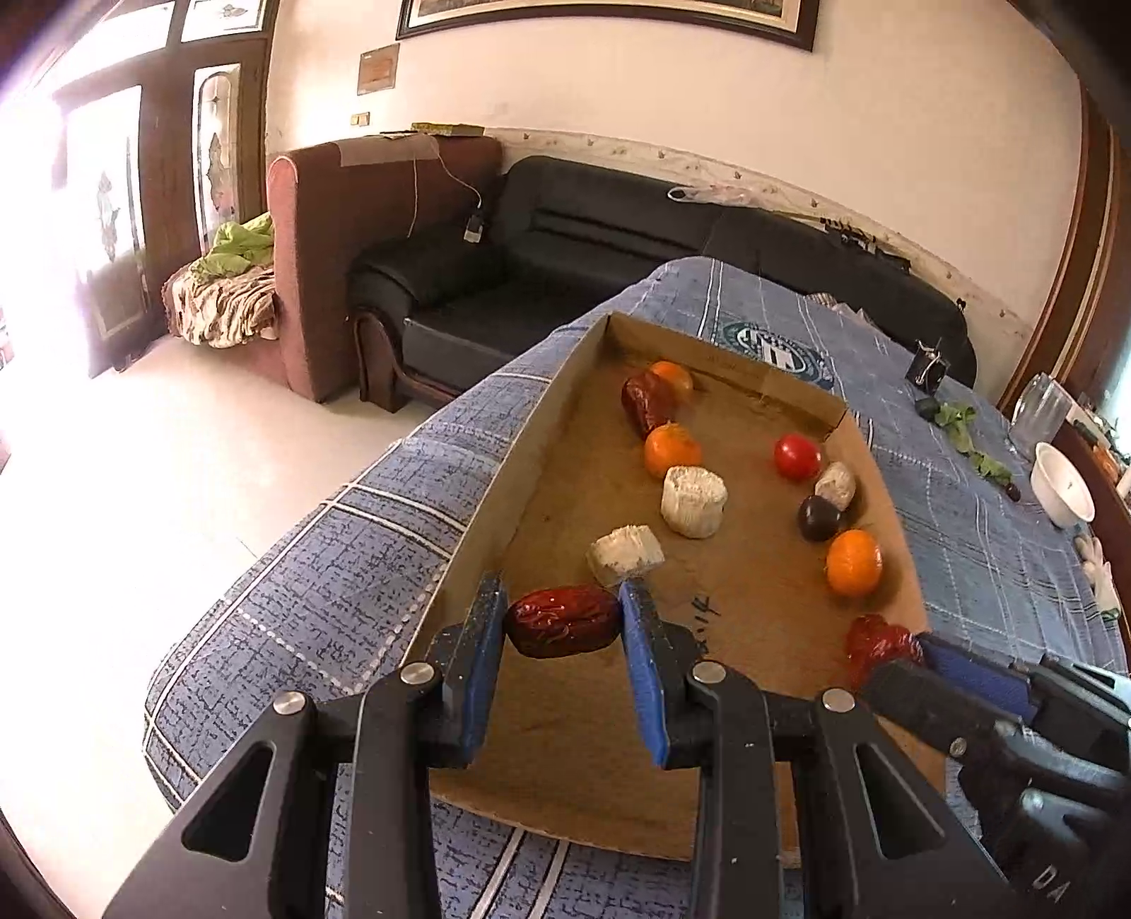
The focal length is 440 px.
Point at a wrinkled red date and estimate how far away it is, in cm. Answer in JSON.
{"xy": [562, 621], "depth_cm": 10.8}
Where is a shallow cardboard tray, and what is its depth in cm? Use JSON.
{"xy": [554, 483], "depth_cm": 21.5}
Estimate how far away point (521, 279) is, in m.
1.45
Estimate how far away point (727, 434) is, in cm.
27.5
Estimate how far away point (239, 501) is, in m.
1.07
